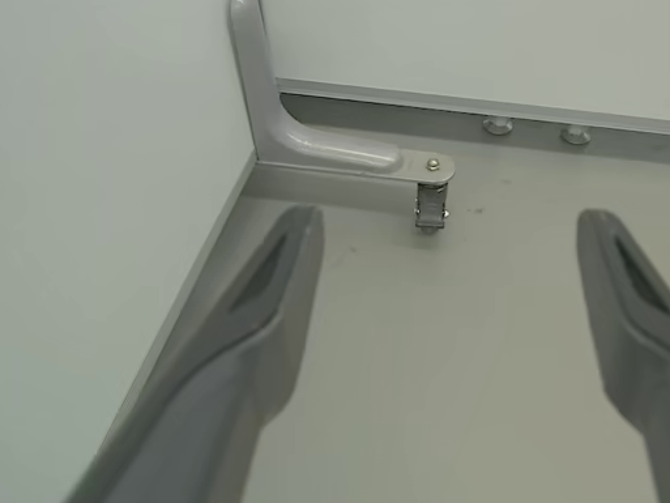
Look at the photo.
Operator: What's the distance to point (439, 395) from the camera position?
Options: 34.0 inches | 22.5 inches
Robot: 22.5 inches
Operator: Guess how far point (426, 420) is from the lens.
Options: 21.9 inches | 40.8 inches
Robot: 21.9 inches
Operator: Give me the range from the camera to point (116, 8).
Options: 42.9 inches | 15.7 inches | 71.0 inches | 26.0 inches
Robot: 15.7 inches
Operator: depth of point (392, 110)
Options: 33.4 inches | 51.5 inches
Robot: 33.4 inches
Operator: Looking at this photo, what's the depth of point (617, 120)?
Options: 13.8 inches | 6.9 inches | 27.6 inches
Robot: 27.6 inches
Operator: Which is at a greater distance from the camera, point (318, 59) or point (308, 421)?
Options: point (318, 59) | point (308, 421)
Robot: point (318, 59)
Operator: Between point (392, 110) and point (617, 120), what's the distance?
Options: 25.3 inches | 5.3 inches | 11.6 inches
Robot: 11.6 inches
